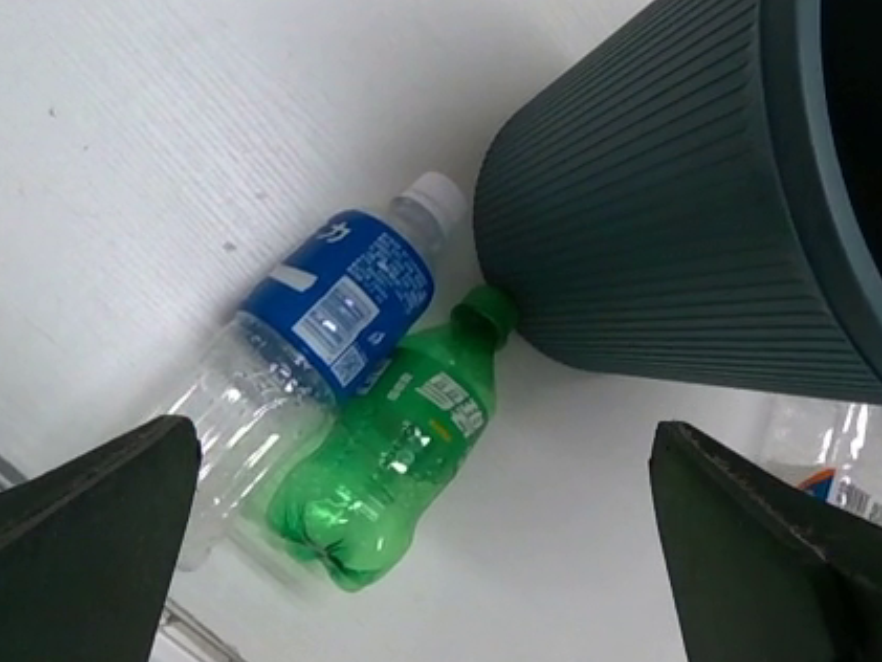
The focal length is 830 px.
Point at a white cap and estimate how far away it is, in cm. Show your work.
Location: (434, 191)
Opposite edges: (417, 178), (461, 220)
Apparent size = √((461 − 417)² + (220 − 178)²) = 61 px
Actual size ≈ 2.9 cm
Distance from the camera = focal length × actual size / apparent size = 830 × 2.9 / 61 = 39.5 cm
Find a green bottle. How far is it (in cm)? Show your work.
Location: (350, 503)
Opposite edges: (366, 395), (455, 471)
Apparent size = √((455 − 366)² + (471 − 395)²) = 117 px
Actual size ≈ 5.3 cm
Distance from the camera = focal length × actual size / apparent size = 830 × 5.3 / 117 = 37.6 cm
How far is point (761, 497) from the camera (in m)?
0.10
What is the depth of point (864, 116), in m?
0.40
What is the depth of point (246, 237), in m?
0.39
